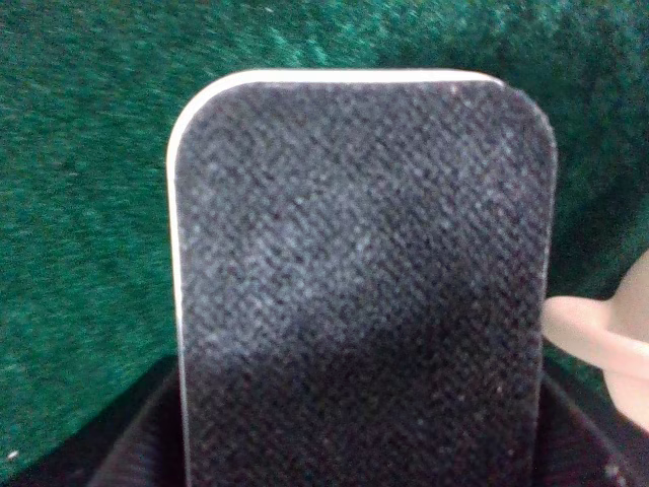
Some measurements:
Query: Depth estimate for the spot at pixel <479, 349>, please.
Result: 9.1 centimetres
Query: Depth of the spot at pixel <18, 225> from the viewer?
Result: 18.6 centimetres
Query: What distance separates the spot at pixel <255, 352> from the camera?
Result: 8.9 centimetres
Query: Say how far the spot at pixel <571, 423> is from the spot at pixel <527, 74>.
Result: 14.4 centimetres
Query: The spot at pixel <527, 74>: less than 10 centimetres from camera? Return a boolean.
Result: false
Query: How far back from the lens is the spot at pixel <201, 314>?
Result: 8.7 centimetres
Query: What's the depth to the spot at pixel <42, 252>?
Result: 18.8 centimetres
